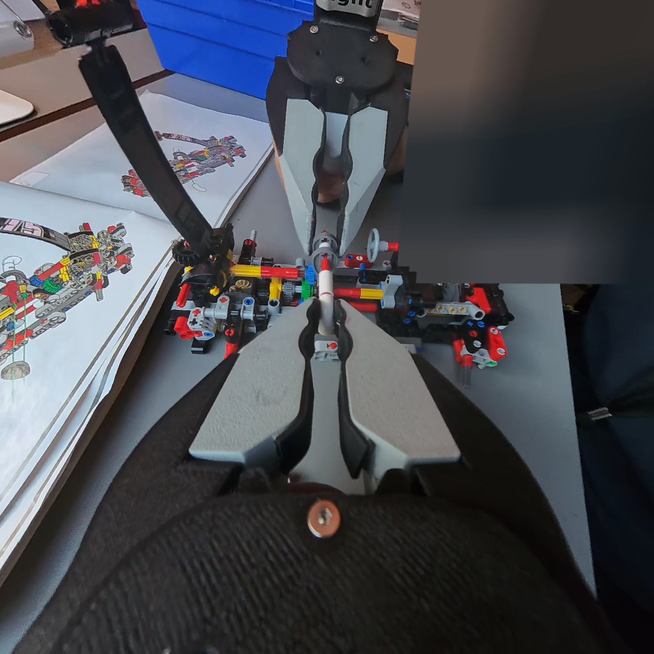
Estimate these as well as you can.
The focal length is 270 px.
The distance from the camera to the surface at (x=204, y=275) comes out to 0.158m.
From the camera, the surface at (x=541, y=370) is more distant than the surface at (x=189, y=226) by 0.060m.
The straight-line distance between the surface at (x=47, y=198) and the surface at (x=231, y=286) is 0.164m.
The range from the camera to the surface at (x=312, y=69) is 0.177m.
From the viewpoint of this photo, the surface at (x=231, y=286) is 0.187m away.
In this image, the depth of the surface at (x=47, y=198) is roughly 0.208m.
